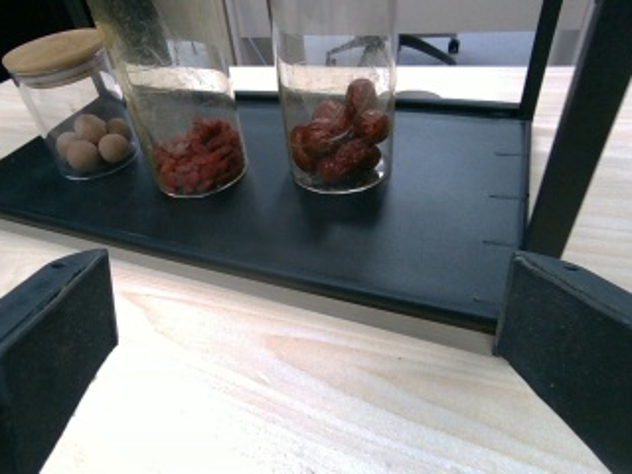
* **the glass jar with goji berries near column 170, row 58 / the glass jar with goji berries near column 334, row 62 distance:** 8.5 centimetres
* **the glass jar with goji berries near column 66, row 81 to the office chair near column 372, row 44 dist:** 19.2 centimetres
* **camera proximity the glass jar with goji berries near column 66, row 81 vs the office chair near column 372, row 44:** the office chair
